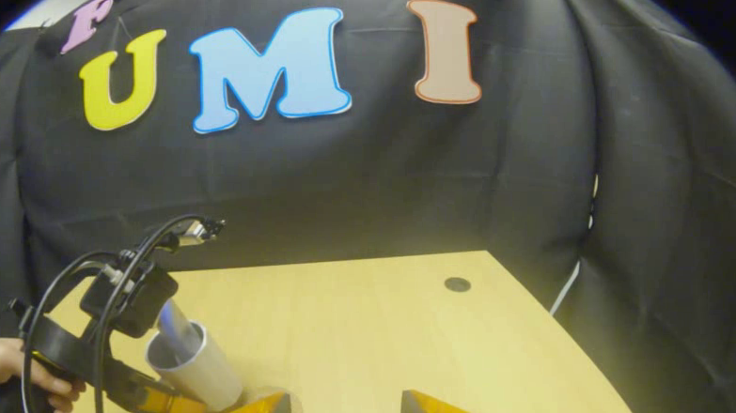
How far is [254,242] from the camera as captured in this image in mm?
662

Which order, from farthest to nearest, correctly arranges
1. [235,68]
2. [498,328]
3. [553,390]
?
[235,68]
[498,328]
[553,390]

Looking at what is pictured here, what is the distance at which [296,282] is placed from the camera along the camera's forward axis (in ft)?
1.926

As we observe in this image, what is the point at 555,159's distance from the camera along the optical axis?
0.572 m

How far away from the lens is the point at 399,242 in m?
0.686

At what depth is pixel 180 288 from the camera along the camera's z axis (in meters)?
0.566

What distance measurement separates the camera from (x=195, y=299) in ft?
1.694

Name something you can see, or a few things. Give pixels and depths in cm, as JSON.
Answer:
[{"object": "wooden desktop", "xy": [356, 334], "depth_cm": 42.0}]

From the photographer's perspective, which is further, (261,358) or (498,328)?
(498,328)

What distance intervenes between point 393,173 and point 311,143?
0.602ft

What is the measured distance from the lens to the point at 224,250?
2.172 feet

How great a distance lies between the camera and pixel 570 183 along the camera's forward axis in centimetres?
57.5

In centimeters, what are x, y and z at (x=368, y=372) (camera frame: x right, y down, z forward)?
(0.4, 24.3, 33.7)

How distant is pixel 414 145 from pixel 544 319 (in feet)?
1.505

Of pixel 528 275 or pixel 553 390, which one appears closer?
pixel 553 390

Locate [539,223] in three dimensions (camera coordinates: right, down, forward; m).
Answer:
(0.393, 0.025, 0.614)

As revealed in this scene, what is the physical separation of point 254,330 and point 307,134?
0.439m

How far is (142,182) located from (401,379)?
75.0 centimetres
